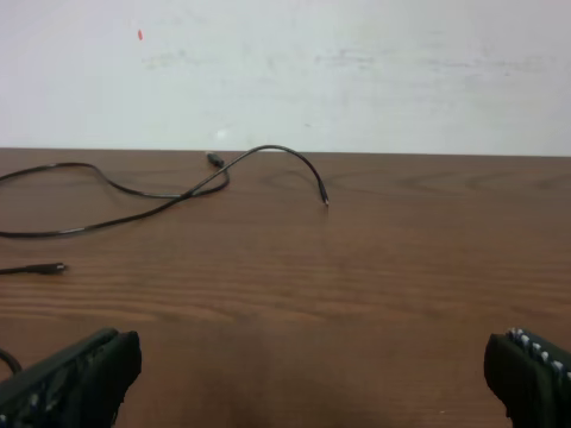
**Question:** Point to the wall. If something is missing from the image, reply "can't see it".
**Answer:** (x=408, y=71)

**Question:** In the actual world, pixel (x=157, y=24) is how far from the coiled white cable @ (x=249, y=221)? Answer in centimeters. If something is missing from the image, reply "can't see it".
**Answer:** can't see it

